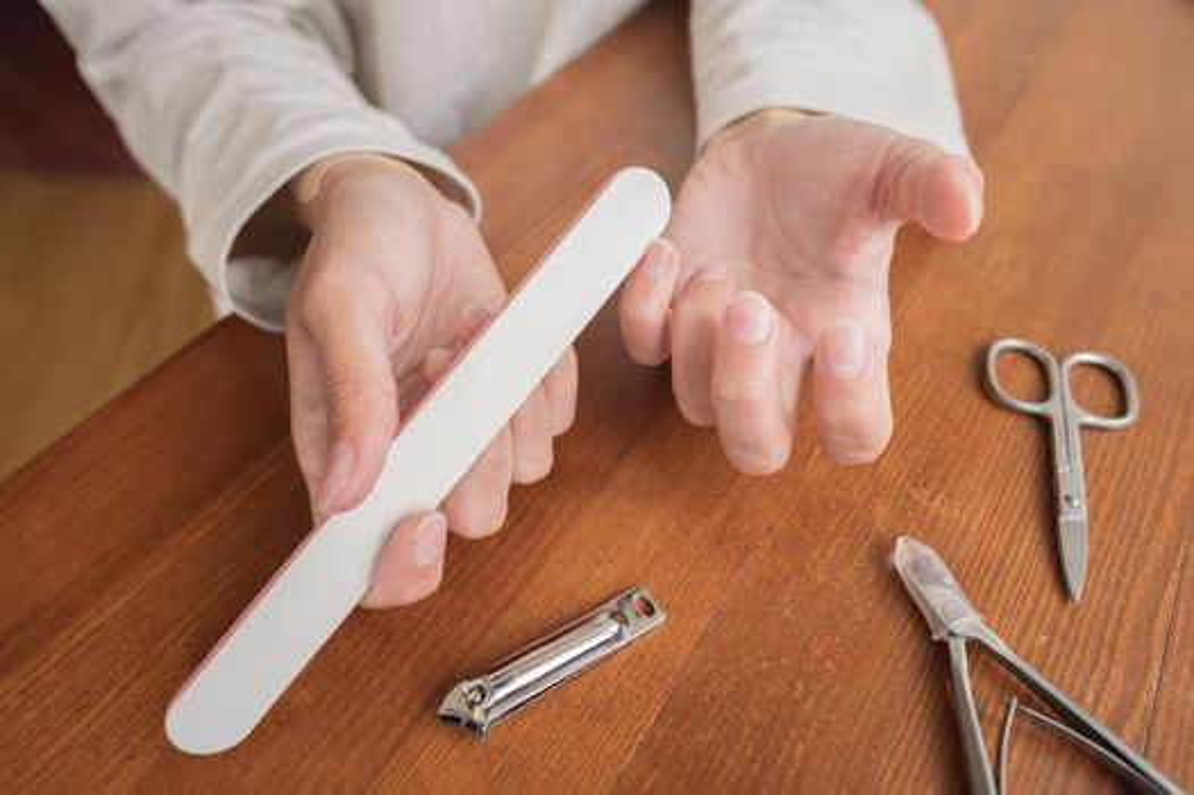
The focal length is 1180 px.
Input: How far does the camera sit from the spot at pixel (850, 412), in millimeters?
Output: 315 millimeters
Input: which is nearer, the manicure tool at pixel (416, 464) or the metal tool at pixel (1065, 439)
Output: the manicure tool
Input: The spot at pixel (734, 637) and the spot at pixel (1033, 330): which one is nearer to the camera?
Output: the spot at pixel (734, 637)
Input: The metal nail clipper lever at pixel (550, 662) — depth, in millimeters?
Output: 299 millimeters
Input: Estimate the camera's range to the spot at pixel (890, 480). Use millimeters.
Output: 343 millimeters
